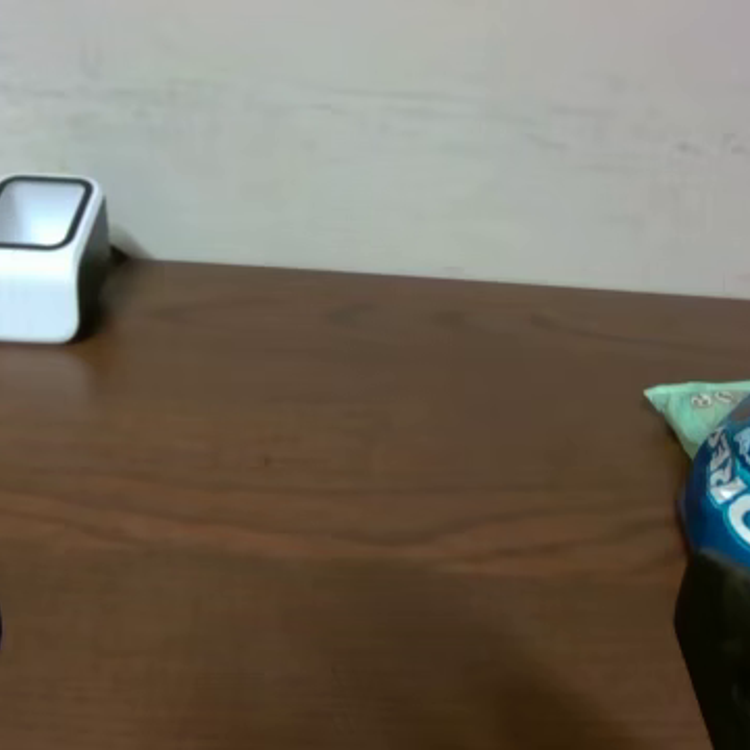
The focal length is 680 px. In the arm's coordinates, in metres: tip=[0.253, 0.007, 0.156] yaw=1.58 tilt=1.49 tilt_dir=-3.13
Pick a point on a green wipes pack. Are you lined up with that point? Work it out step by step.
Green wipes pack: at (694, 405)
Going straight down, the gripper lands: below the picture
Offset right in the picture ~ 0.230 m
Offset up in the picture ~ 0.289 m
Picture right, in the arm's axes = (cos(yaw), sin(yaw)) = (cos(1.58), sin(1.58)) = (-0.009, 1.000)
Picture up, in the arm's axes = (-sin(yaw), cos(yaw)) = (-1.000, -0.009)
Move = offset right * picture right + offset up * picture up = 0.230 * (-0.009, 1.000) + 0.289 * (-1.000, -0.009) = (-0.291, 0.227) m
Target = tip + move = (0.253, 0.007) + (-0.291, 0.227) = (-0.038, 0.234) m
Distance to move = sqrt((-0.291)**2 + 0.227**2) = 0.369 m
Lined up (within 0.02 m)? 0.369 >= 0.02, so no
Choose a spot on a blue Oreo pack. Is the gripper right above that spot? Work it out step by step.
Blue Oreo pack: at (740, 513)
Going straight down, the gripper lands: below the picture
Offset right in the picture ~ 0.198 m
Offset up in the picture ~ 0.178 m
Picture right, in the arm's axes = (cos(yaw), sin(yaw)) = (cos(1.58), sin(1.58)) = (-0.009, 1.000)
Picture up, in the arm's axes = (-sin(yaw), cos(yaw)) = (-1.000, -0.009)
Move = offset right * picture right + offset up * picture up = 0.198 * (-0.009, 1.000) + 0.178 * (-1.000, -0.009) = (-0.180, 0.196) m
Target = tip + move = (0.253, 0.007) + (-0.180, 0.196) = (0.073, 0.203) m
Distance to move = sqrt((-0.180)**2 + 0.196**2) = 0.266 m
Lined up (within 0.02 m)? 0.266 >= 0.02, so no
